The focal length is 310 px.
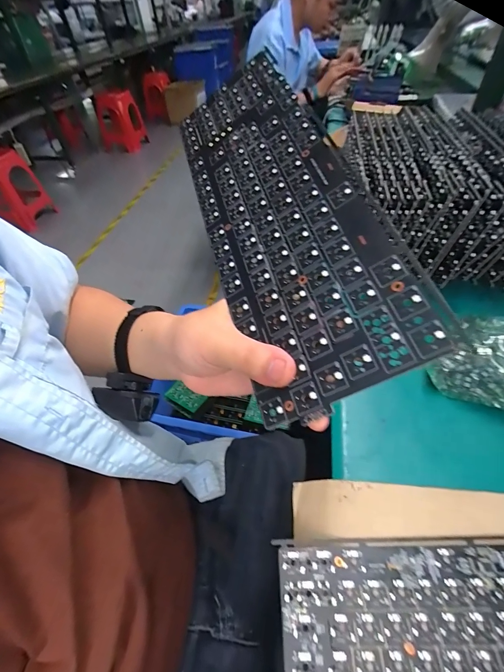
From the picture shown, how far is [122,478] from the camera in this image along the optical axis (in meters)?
0.272

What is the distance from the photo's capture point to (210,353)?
0.215 metres

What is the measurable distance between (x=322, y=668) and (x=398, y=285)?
25.5 centimetres

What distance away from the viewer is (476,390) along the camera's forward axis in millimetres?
316

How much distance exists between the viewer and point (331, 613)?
0.227 metres

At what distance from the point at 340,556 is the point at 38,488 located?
22.9cm

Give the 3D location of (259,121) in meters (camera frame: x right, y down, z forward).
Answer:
(0.007, -0.202, 0.295)

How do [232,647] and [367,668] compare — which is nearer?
[367,668]

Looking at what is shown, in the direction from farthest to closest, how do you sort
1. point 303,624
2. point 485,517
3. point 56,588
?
point 485,517 → point 303,624 → point 56,588

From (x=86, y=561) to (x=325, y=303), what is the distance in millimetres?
252

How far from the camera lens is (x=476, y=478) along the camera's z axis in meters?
0.300

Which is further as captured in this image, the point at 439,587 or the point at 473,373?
the point at 473,373

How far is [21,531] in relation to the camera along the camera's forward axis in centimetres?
19.4

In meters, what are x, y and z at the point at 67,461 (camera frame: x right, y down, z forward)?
(-0.131, 0.089, 0.222)

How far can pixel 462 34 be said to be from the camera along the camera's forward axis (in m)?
1.277

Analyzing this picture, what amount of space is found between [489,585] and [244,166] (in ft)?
1.269

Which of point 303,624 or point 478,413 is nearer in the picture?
point 303,624

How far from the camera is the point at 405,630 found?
0.717 feet

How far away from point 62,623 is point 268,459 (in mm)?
301

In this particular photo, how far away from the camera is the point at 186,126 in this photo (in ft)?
1.169

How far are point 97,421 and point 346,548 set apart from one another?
22.2 cm

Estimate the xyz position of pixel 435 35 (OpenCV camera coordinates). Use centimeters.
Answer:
(59.5, -97.4, 101.5)

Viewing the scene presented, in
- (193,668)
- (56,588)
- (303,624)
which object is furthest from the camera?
(193,668)
